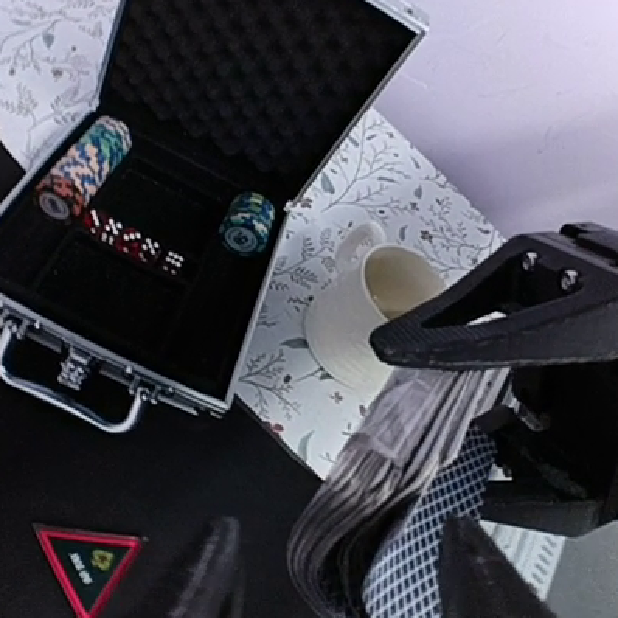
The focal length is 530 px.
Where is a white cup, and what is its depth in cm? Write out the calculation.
Pixel: (385, 286)
Opposite edges: (327, 370), (404, 247)
Apparent span = sqrt((404 - 327)**2 + (370 - 247)**2) = 145 px
True span ~ 11.7 cm
Depth = focal length * true span / apparent span = 530 * 11.7 / 145 = 42.8 cm
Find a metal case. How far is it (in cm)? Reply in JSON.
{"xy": [20, 322], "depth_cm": 28.6}
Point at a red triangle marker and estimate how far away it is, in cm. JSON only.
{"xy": [89, 562], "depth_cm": 25.2}
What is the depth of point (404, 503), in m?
0.098
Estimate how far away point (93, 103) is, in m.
0.407
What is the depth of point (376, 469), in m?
0.103
